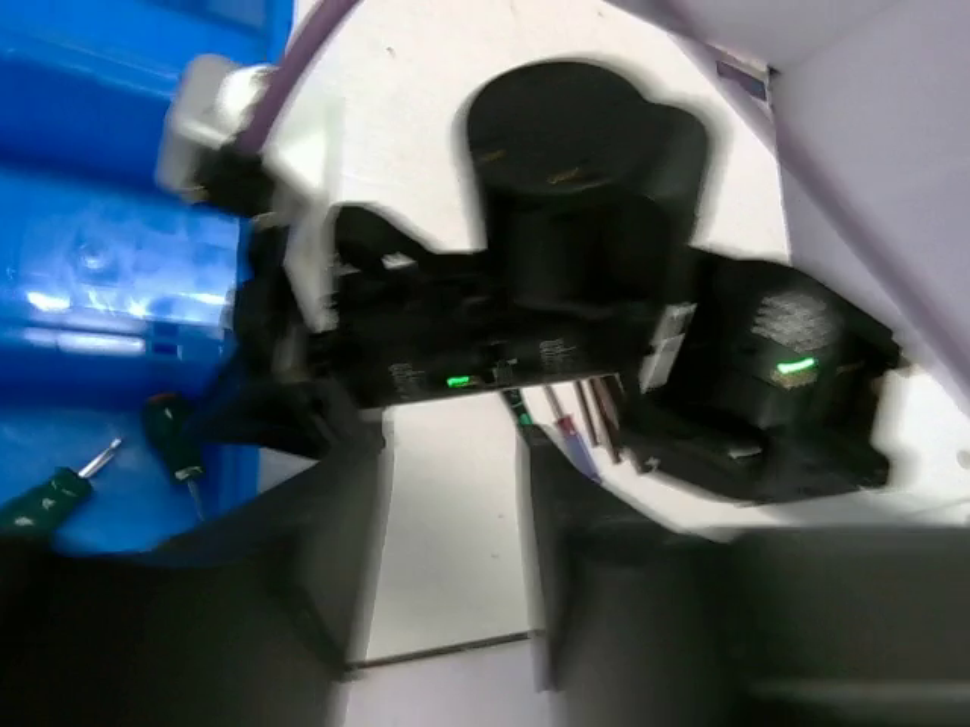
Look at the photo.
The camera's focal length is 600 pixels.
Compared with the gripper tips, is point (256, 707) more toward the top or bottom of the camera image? bottom
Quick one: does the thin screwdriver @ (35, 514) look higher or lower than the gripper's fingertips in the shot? lower
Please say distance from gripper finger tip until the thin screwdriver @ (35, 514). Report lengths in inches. 12.9 inches
